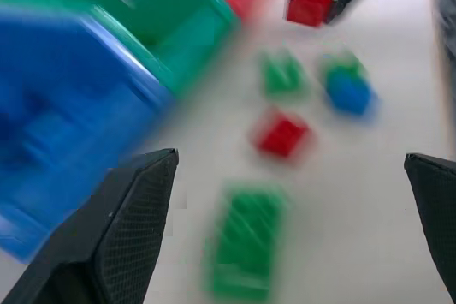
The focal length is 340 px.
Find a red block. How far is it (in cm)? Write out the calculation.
Position in the image: (307, 7)
Opposite edges: (288, 2), (327, 12)
Apparent size = sqrt((327 - 288)**2 + (12 - 2)**2) = 40 px
True size ~ 4.0 cm
Distance = focal length * true size / apparent size = 340 * 4.0 / 40 = 34.0 cm
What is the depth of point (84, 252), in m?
0.06
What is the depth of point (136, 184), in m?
0.07
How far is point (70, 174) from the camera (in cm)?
17.2
